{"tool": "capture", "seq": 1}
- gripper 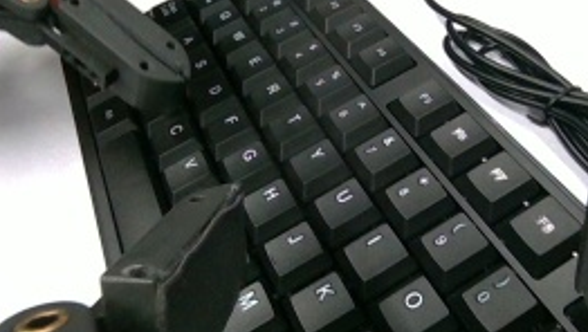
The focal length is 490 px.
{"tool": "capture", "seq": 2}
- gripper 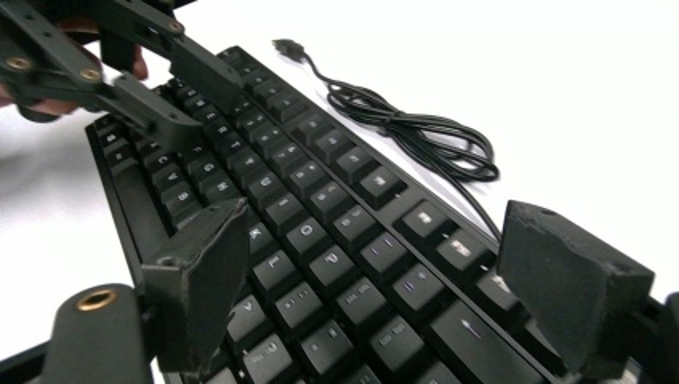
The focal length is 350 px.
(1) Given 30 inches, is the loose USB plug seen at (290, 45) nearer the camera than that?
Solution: Yes
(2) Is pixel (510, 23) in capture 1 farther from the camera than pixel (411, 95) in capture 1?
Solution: Yes
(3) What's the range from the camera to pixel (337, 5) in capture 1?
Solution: 7.9 inches from the camera.
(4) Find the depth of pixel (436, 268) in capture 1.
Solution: Depth: 4.9 inches.
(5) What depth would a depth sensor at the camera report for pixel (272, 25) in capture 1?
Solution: Roughly 8.2 inches.
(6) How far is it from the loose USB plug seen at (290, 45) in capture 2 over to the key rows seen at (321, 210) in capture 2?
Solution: The distance is about 7.0 inches.
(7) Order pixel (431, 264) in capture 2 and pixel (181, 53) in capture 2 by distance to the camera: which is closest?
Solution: It's pixel (431, 264) in capture 2.
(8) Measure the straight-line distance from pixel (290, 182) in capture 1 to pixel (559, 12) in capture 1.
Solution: I'd say 5.4 inches.
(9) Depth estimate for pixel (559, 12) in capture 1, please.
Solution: 7.7 inches, roughly.
